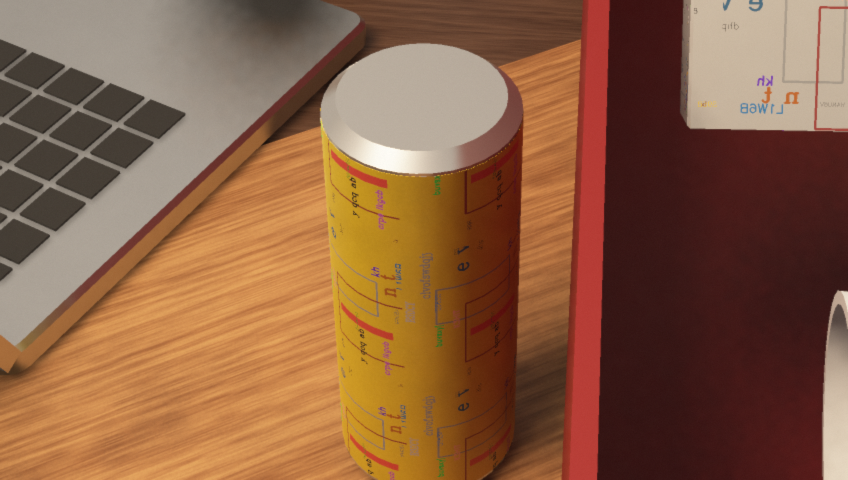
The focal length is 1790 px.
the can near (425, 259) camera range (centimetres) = 46.8
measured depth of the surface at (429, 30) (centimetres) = 71.2
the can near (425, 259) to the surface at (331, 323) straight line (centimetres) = 13.0
